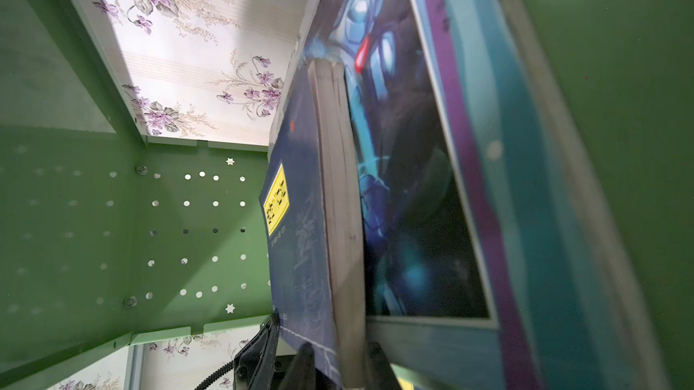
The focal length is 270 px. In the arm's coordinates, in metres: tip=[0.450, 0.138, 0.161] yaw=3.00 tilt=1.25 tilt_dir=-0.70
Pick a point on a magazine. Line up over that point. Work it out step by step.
Magazine: pixel (426, 170)
Going straight down, the gripper lands at: (348, 352)
Error right in the picture: about 0.029 m
Error up in the picture: about 0.057 m
Picture right, in the arm's axes = (cos(yaw), sin(yaw)) = (cos(3.00), sin(3.00)) = (-0.990, 0.141)
Picture up, in the arm's axes = (-sin(yaw), cos(yaw)) = (-0.141, -0.990)
Move = error right * picture right + error up * picture up = 0.029 * (-0.990, 0.141) + 0.057 * (-0.141, -0.990) = (-0.037, -0.052) m
Goal = tip + move = (0.450, 0.138) + (-0.037, -0.052) = (0.413, 0.086) m
Length of the move = sqrt((-0.037)^2 + (-0.052)^2) = 0.064 m
Lined up already (within 0.02 m)? 0.064 >= 0.02, so no
